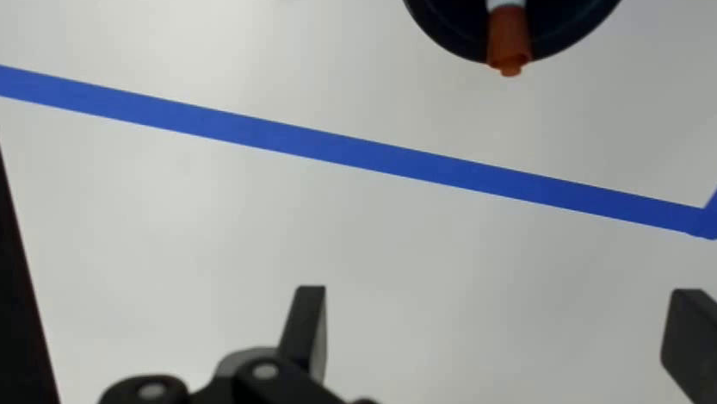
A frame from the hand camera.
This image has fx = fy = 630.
How far is the mug near 597,11 from where the picture was taken? I need it in centimetres.
around 27.2 cm
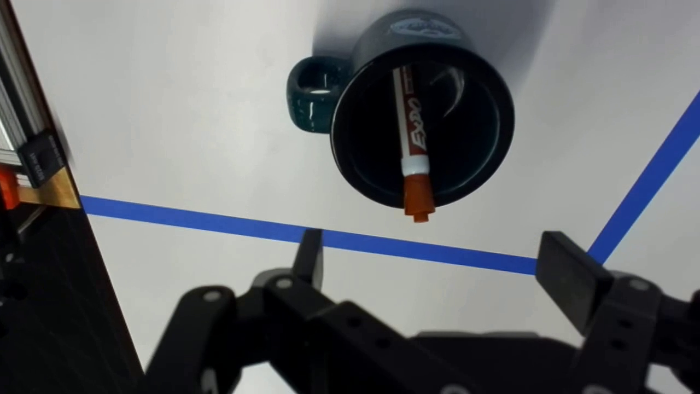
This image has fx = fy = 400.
How far is the maker near 413,136 from where the picture was taken? I need it in centimetres.
around 24.3 cm
